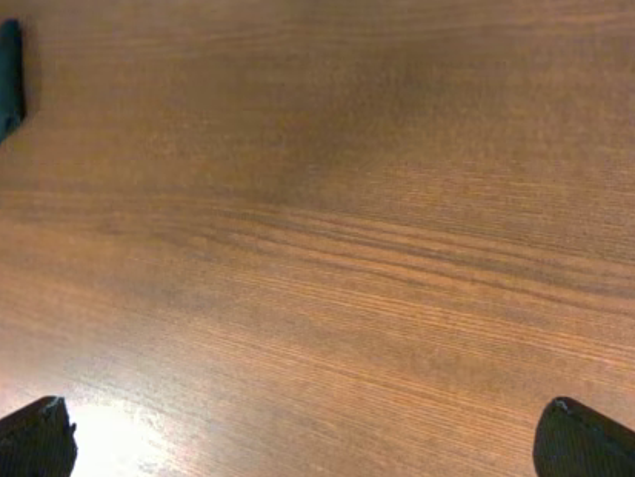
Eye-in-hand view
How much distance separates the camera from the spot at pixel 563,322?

It's 11.3 in away.

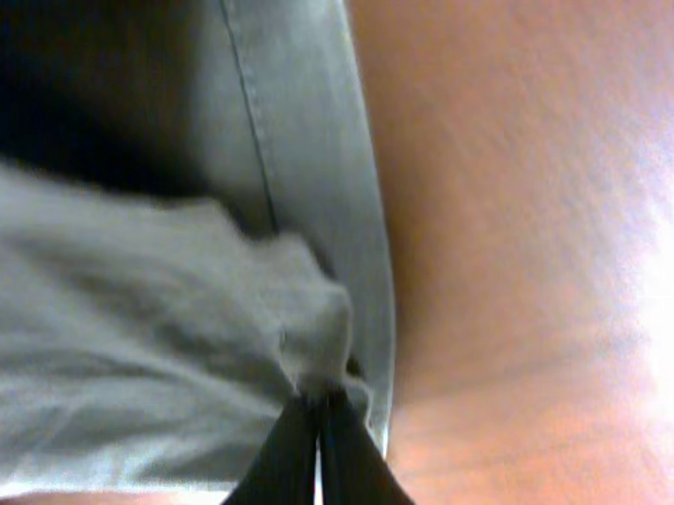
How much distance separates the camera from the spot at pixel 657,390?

It's 3.2 in away.

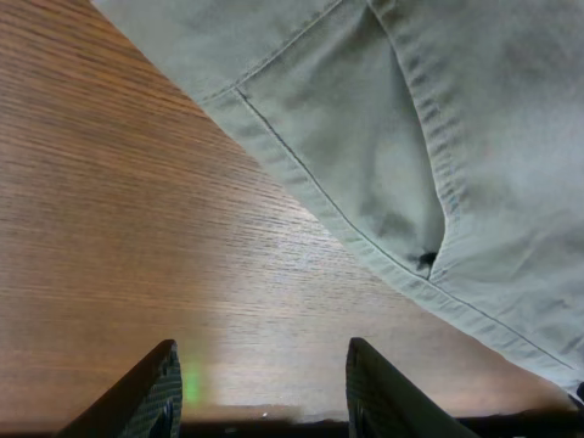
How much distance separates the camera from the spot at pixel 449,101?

It's 6.0 in away.

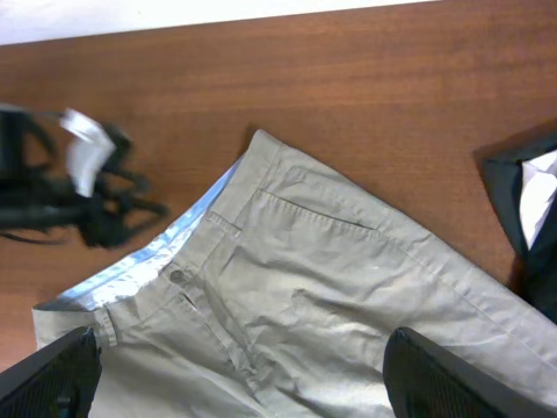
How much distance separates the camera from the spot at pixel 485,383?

It's 2.7 in away.

